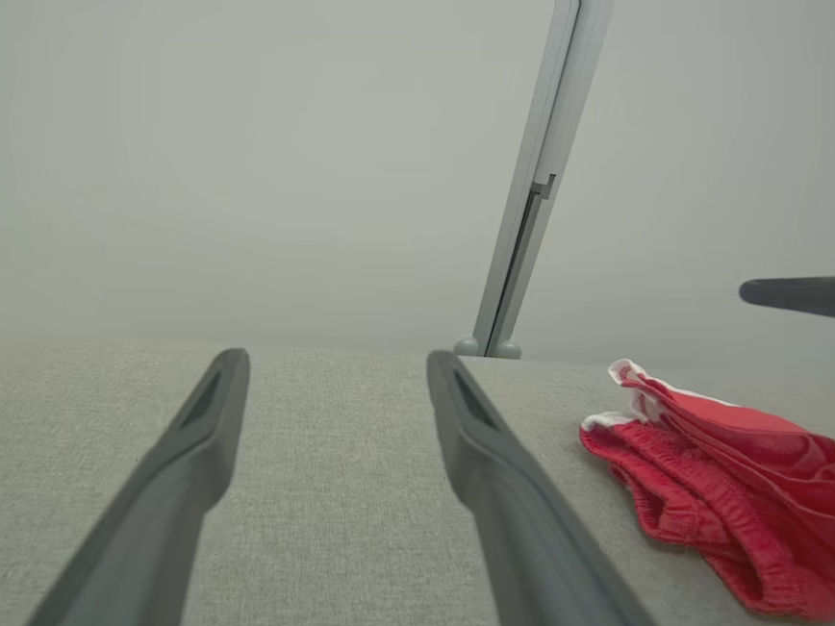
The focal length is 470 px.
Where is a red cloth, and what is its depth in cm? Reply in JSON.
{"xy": [812, 535], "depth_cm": 20.7}
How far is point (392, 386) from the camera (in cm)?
38.1
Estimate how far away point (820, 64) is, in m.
0.587
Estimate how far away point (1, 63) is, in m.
0.561
